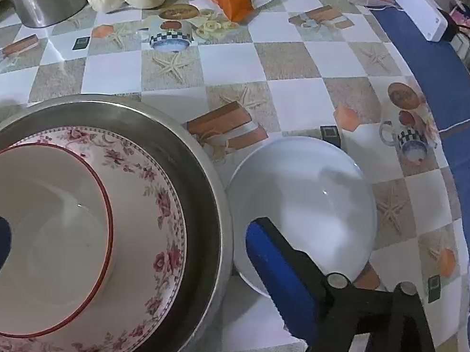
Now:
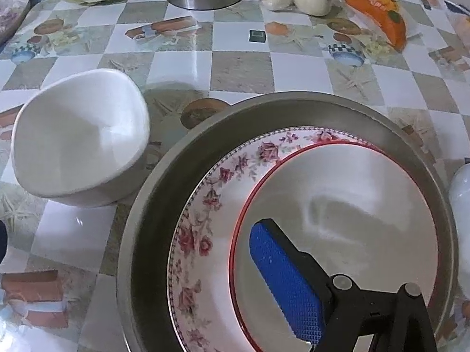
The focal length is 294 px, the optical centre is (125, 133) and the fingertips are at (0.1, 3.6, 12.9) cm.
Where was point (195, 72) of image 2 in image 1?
[22, 87]
